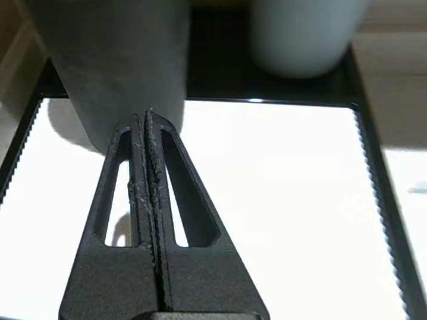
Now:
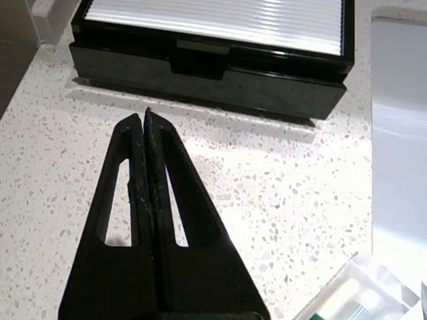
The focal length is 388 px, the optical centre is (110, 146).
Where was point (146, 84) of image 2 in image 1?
out of view
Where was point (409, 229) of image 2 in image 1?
out of view
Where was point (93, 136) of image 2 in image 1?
out of view
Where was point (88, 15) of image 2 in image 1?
out of view
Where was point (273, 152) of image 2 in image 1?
out of view
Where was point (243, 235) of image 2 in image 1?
out of view
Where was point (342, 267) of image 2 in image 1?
out of view
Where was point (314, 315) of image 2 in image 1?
out of view
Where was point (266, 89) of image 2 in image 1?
out of view
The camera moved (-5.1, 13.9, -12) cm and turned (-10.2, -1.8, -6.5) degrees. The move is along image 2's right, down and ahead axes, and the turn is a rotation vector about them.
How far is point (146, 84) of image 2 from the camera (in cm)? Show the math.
In image 1: out of view, so can't triangulate
Depth: about 33.4 cm
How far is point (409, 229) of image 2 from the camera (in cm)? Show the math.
In image 1: out of view, so can't triangulate
Depth: about 40.9 cm
